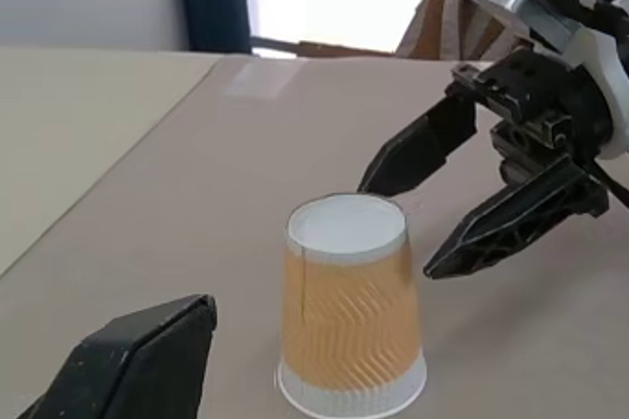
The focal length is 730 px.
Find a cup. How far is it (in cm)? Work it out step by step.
Location: (350, 366)
Edge pixels: (284, 308), (416, 308)
Span in pixels = 416 - 284 = 132 px
True span ≈ 5.6 cm
Depth = focal length × true span / span in pixels = 730 × 5.6 / 132 = 31.0 cm
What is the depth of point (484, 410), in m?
0.326
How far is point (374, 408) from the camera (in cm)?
31.8
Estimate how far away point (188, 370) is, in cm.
9.1
